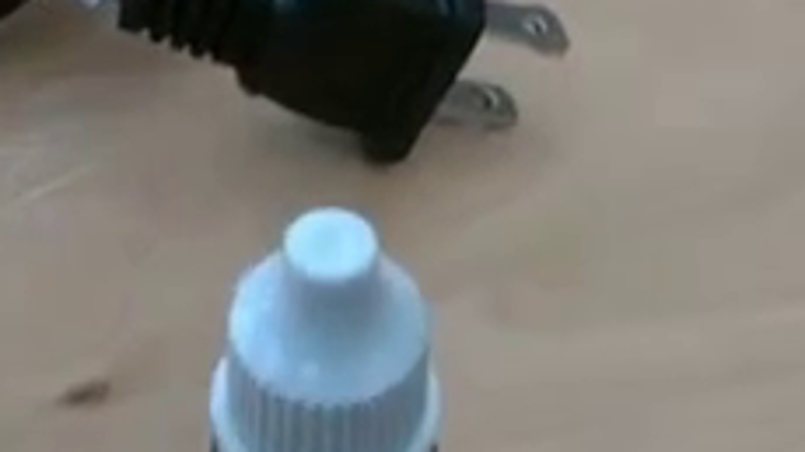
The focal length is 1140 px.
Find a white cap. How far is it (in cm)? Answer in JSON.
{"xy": [327, 390], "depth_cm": 7.8}
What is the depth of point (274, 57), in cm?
13.0
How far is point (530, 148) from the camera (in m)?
0.14
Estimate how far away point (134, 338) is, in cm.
12.5
